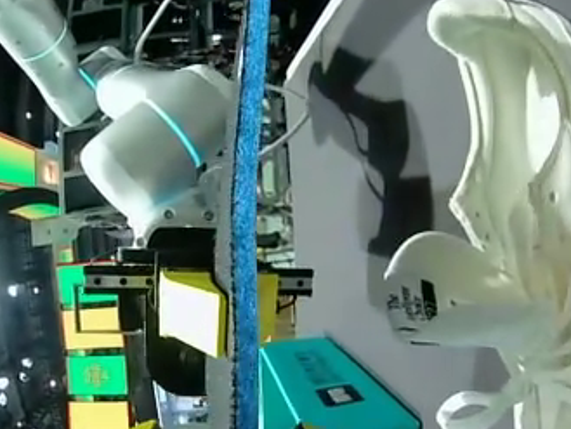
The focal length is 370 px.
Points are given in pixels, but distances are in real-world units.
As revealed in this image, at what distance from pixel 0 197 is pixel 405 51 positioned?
5.987m

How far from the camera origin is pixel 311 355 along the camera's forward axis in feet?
1.982

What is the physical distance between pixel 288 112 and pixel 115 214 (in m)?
1.589

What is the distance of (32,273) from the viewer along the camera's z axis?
5575 millimetres

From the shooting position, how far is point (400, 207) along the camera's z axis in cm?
44.1

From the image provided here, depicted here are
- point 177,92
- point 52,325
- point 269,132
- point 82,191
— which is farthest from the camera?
point 52,325

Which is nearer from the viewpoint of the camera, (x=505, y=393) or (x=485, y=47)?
(x=505, y=393)

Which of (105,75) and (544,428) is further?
(105,75)

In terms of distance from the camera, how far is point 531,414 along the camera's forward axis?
0.155m

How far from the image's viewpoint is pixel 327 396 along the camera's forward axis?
0.444 metres

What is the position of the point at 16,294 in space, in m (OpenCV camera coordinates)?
(-4.647, 1.167, 5.033)

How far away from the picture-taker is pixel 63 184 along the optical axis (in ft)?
6.541

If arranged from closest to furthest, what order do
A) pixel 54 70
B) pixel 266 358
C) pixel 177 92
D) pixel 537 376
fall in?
pixel 537 376, pixel 177 92, pixel 54 70, pixel 266 358

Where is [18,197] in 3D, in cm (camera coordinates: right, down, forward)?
(-423.1, -50.6, 480.8)

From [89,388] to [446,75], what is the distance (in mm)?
7231

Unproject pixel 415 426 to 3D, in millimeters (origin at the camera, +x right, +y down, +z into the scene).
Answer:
(162, 238, 362)

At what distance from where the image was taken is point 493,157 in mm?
187

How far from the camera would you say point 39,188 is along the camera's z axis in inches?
207.18

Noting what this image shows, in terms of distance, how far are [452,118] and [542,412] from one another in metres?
0.272

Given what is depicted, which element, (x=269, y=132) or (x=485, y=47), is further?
(x=269, y=132)

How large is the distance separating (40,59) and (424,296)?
0.553m

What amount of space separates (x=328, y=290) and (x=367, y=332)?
0.182m

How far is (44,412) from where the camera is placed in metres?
4.989
